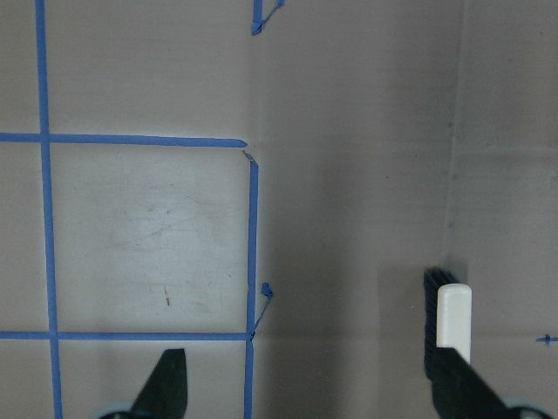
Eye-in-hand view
**Question:** What's the z-distance of the spot at 152,363 from the camera in cm? Format: JSON
**Answer:** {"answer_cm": 51.1}

**Question:** Find the distance between the spot at 459,339 and the camera. In cm, please. Format: JSON
**Answer:** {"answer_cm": 46.3}

**Question:** Find the real distance, not the image one, between the spot at 201,175 and the spot at 152,363. In cm, please. Format: JSON
**Answer:** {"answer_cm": 24.6}

**Question:** Tell me the distance between the camera and the spot at 546,146. In cm, please. Format: JSON
**Answer:** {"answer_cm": 49.7}

**Question:** The spot at 484,263 — depth in cm? Format: JSON
**Answer:** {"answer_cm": 51.4}

**Question:** Find the depth of the spot at 201,175. In cm, please. Format: JSON
**Answer:** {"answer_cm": 48.2}

**Question:** Checking: how far is the spot at 299,166 from my camera right now in cm? Format: JSON
**Answer:** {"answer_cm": 48.6}

